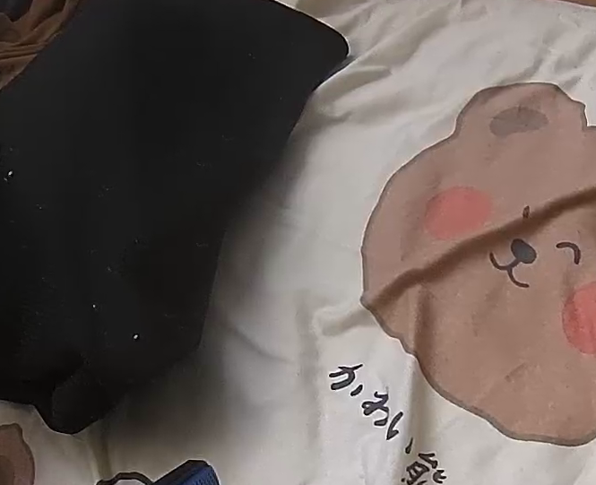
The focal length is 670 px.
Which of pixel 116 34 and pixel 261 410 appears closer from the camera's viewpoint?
pixel 261 410

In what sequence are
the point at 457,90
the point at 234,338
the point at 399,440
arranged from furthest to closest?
the point at 457,90 → the point at 234,338 → the point at 399,440

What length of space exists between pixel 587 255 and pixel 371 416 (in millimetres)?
135

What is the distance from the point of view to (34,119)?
41.1 cm

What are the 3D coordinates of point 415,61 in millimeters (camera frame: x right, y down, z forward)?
(77, -126, 444)

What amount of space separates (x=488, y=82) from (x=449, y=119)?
0.04 metres

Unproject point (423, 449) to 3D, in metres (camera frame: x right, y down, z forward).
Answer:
(0.055, 0.093, 0.286)

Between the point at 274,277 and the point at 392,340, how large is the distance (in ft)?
0.29

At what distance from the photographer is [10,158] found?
40.3 centimetres

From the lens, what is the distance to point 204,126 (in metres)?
0.42

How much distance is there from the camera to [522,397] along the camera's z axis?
0.934 ft

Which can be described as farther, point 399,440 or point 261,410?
point 261,410

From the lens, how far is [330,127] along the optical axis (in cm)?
43.8

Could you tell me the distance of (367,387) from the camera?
0.32 metres

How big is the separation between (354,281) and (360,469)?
106mm

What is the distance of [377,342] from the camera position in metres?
0.33

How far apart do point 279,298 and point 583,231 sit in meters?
0.17

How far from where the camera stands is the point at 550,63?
39.8 centimetres

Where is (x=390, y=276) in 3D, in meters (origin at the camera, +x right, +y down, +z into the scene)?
(0.048, 0.018, 0.349)

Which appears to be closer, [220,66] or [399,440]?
[399,440]

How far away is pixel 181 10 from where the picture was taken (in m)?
0.46

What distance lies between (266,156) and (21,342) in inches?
7.48

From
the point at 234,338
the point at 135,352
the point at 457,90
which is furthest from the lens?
the point at 457,90
